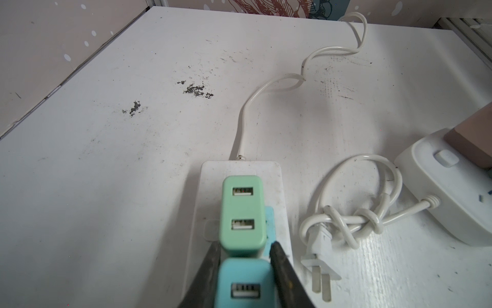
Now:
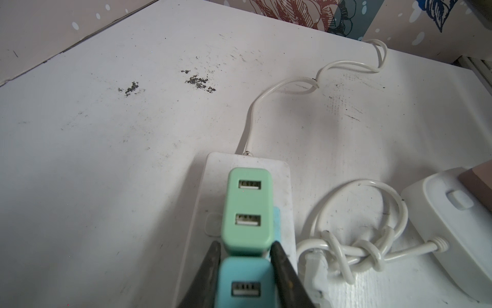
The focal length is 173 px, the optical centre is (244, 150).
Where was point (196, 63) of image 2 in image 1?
[190, 72]
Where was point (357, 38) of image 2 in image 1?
[337, 19]
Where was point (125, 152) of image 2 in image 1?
[143, 168]
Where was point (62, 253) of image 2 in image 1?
[108, 267]
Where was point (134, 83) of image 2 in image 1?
[135, 103]
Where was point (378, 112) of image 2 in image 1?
[369, 88]
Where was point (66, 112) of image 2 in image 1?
[79, 141]
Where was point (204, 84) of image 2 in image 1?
[202, 91]
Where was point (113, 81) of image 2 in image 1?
[116, 104]
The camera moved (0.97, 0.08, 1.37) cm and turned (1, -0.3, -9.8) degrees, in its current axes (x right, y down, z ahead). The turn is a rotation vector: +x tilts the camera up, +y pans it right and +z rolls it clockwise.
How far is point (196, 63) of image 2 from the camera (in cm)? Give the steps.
Match in image 1: (190, 72)
Lens distortion: small, but non-square pixels can throw off triangulation
Estimated depth ≈ 28.4 cm
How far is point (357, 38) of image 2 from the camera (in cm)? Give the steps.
Match in image 1: (337, 19)
Lens distortion: small, but non-square pixels can throw off triangulation
Estimated depth ≈ 43.9 cm
